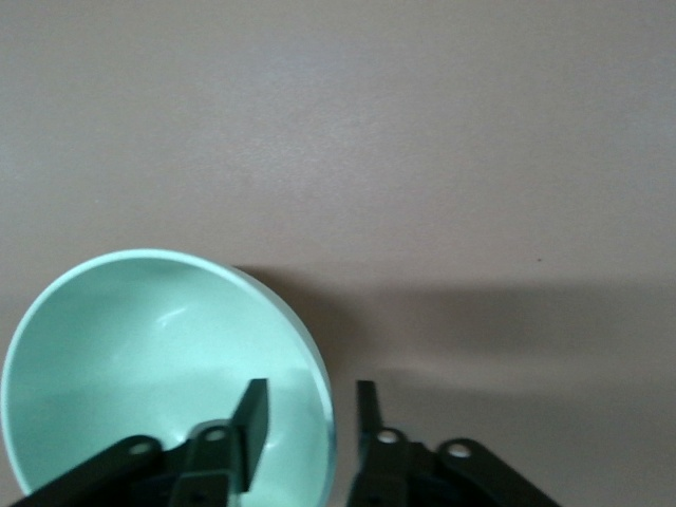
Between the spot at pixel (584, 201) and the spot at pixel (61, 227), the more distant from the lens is the spot at pixel (61, 227).
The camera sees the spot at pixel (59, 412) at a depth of 17.2cm.
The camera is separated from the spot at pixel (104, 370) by 18.6cm.
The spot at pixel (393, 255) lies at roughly 19.0cm from the camera.
